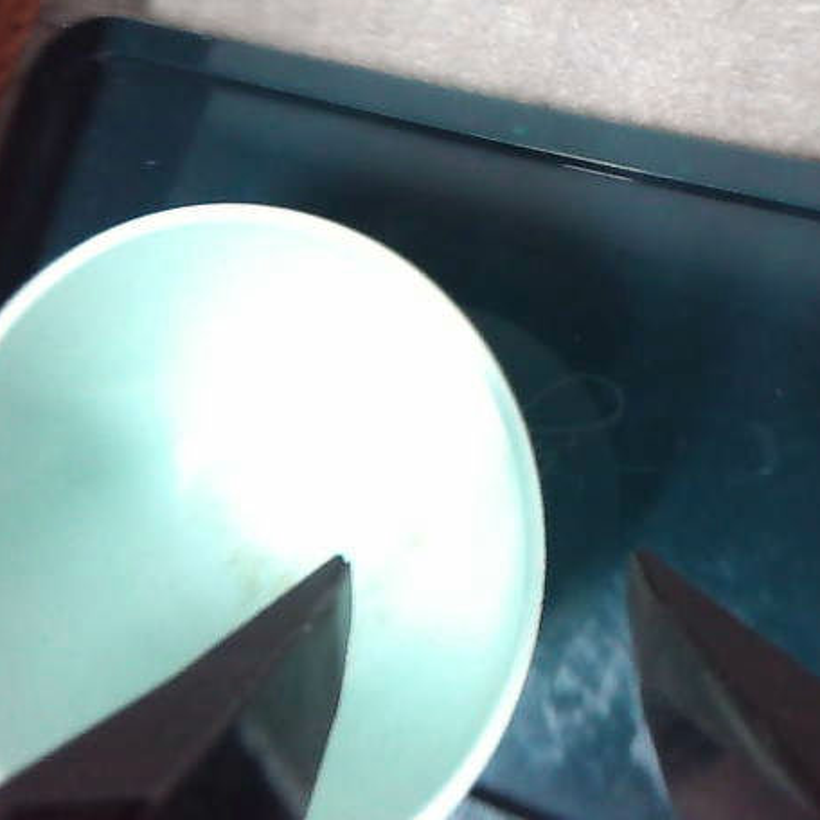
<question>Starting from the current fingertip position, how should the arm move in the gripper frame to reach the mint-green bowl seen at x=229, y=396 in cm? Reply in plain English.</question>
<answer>Shift 6.1 centimeters to the left, 0.1 centimeters up and 7.2 centimeters forward.</answer>
